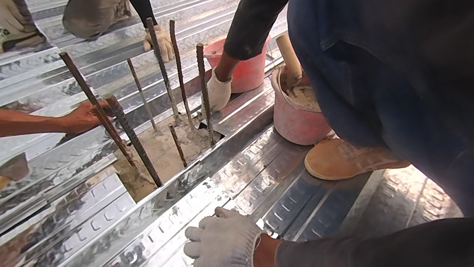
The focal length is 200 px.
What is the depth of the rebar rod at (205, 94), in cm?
46.3
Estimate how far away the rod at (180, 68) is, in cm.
51.6
